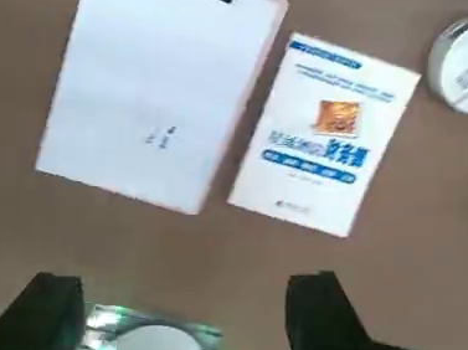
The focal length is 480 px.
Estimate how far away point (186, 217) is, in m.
0.660
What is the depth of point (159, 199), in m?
0.644
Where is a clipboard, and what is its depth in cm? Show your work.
Pixel: (171, 39)
Edge pixels: (67, 46), (243, 105)
Apparent size = √((243 - 67)² + (105 - 46)²) = 186 px
True size ≈ 22.1 cm
Distance from the camera = focal length · true size / apparent size = 480 · 22.1 / 186 = 57.0 cm
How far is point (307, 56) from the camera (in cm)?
57.2
